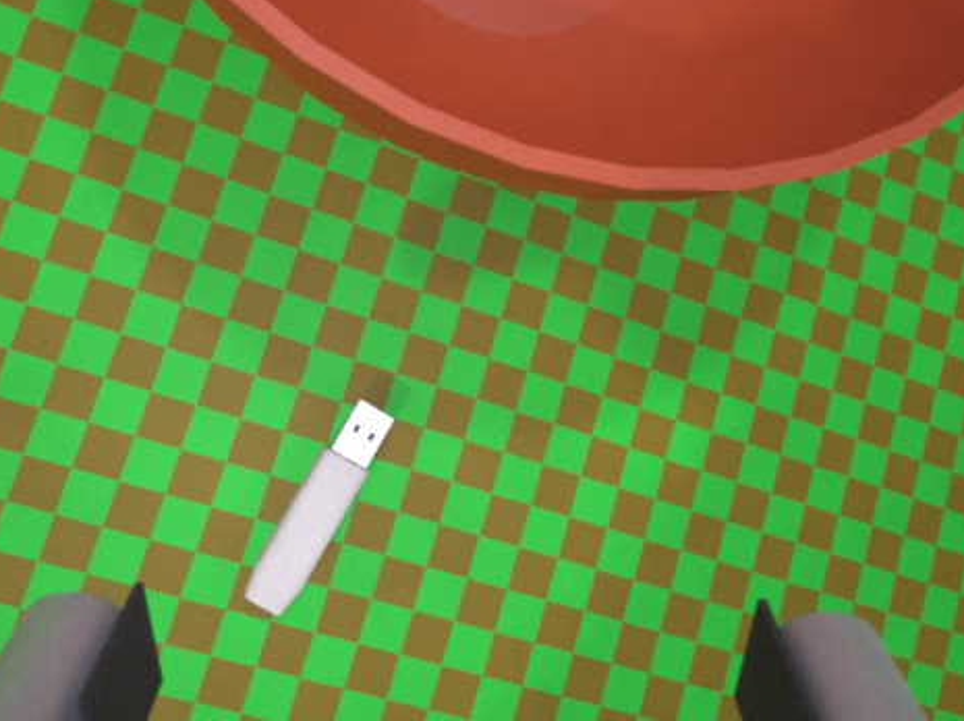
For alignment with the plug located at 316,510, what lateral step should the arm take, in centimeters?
left 2.8
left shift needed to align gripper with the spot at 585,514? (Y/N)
N.
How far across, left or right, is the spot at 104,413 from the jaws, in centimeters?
left 7.2
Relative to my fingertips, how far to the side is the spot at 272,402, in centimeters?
left 3.9
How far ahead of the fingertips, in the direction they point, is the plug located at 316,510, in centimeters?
6.7
